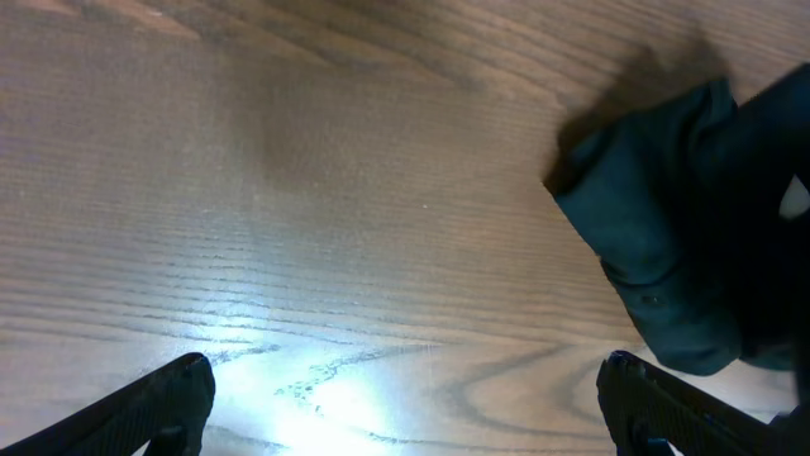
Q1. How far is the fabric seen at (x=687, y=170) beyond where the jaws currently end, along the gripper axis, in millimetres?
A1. 213 mm.

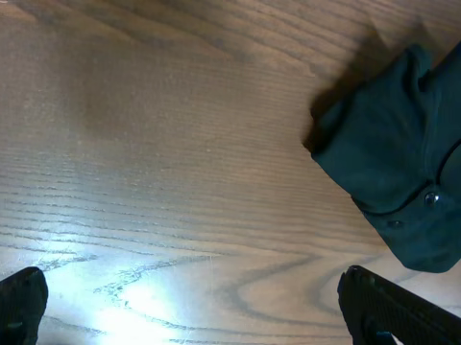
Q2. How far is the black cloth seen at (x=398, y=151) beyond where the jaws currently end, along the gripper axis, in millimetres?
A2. 192 mm.

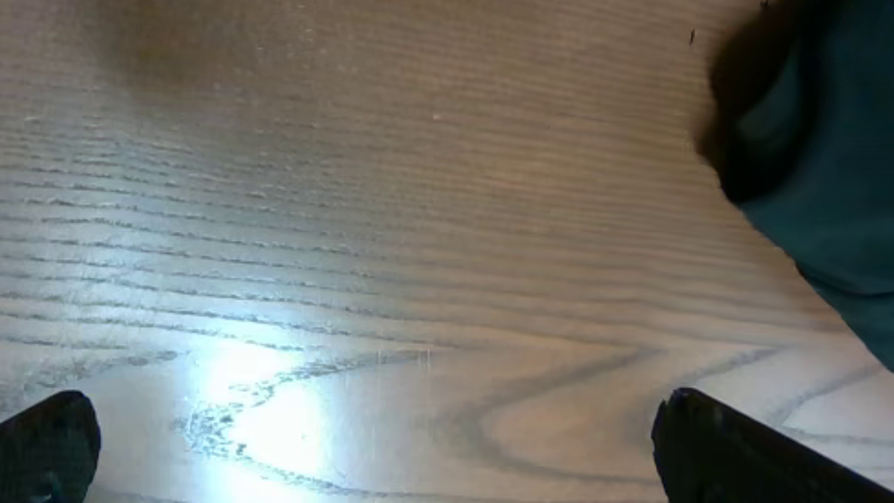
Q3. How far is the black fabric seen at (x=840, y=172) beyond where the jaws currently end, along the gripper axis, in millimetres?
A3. 151 mm.

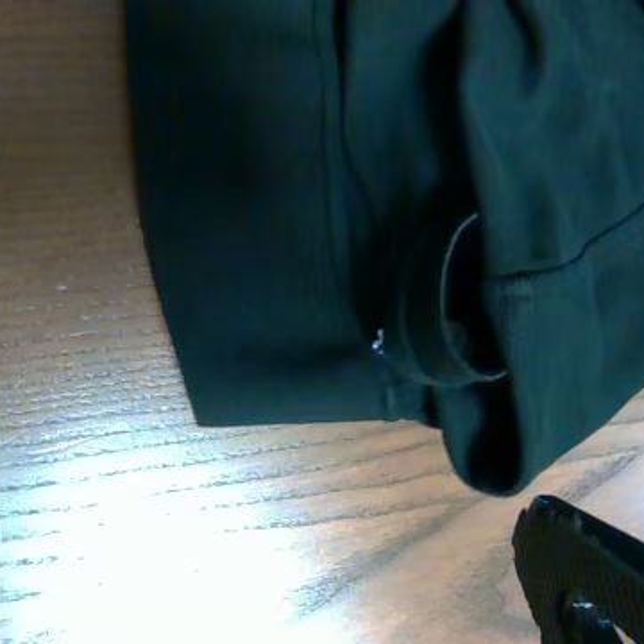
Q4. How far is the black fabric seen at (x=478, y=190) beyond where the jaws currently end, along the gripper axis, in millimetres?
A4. 118 mm.

